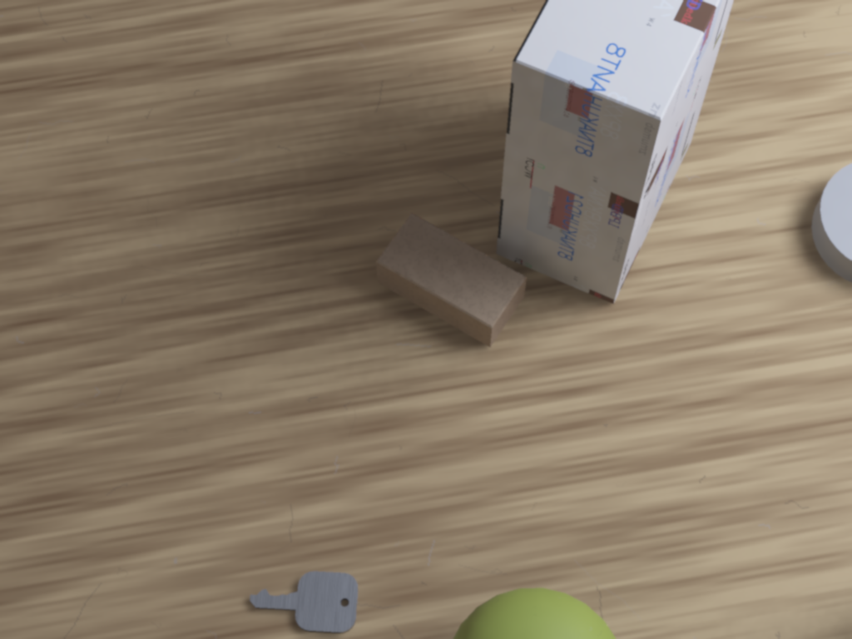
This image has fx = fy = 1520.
How far off is the spot at <691, 105> from the box at <601, 131>?
[A] 9.1 cm [B] 5.5 cm
[A] 9.1 cm
What's the z-distance of the box at <601, 131> from the camera?
[A] 62.0 cm [B] 39.4 cm [C] 16.0 cm [D] 25.1 cm
[A] 62.0 cm
Which is at less depth: the key at <317, 601> or the spot at <655, 123>?
[A] the key at <317, 601> [B] the spot at <655, 123>
[B] the spot at <655, 123>
Estimate depth: the spot at <105, 519>.
[A] 35.3 cm [B] 70.7 cm
[B] 70.7 cm
Check whether the distance from the camera to the spot at <577, 156> is below 100 cm.
[A] No [B] Yes
[B] Yes
From where this photo was taken, how far away is the spot at <790, 203>?
[A] 41.9 cm [B] 77.4 cm [C] 22.7 cm [D] 12.3 cm
[B] 77.4 cm
How far is it from the spot at <790, 203> over to the spot at <105, 519>?
[A] 22.5 cm [B] 37.4 cm
[B] 37.4 cm
I'd like the distance from the camera to the spot at <691, 105>.
[A] 16.2 cm [B] 69.3 cm [C] 33.5 cm [D] 7.8 cm
[B] 69.3 cm
